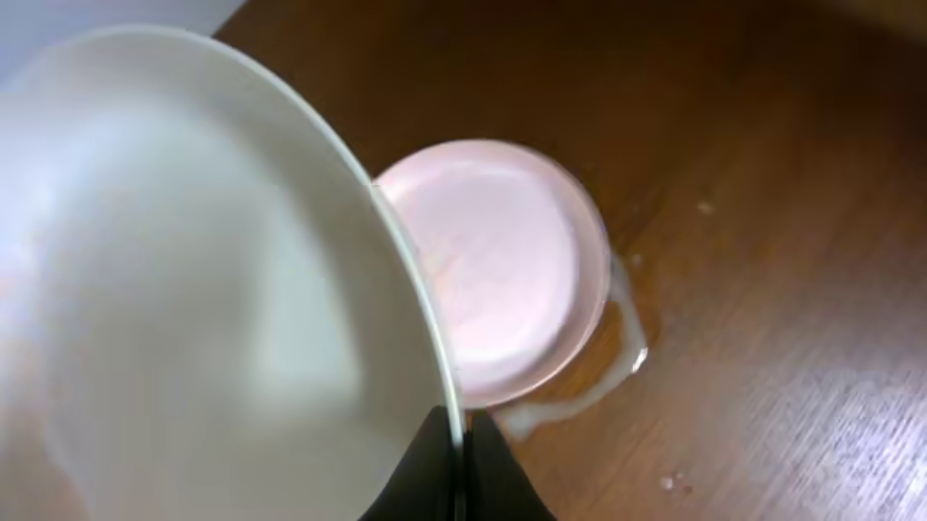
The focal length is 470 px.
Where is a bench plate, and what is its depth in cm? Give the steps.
Pixel: (500, 268)
Edges: (464, 140), (556, 372)
Apparent size = √((556 − 464)² + (372 − 140)²) = 250 px
Real size ≈ 17.9 cm
Distance = focal length × real size / apparent size = 470 × 17.9 / 250 = 33.7 cm
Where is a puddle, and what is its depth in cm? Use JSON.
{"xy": [609, 379], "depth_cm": 30.3}
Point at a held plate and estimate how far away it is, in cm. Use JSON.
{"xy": [190, 291], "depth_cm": 12.0}
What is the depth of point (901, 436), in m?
0.271
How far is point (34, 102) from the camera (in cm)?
11.8
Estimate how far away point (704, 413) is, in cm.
29.0
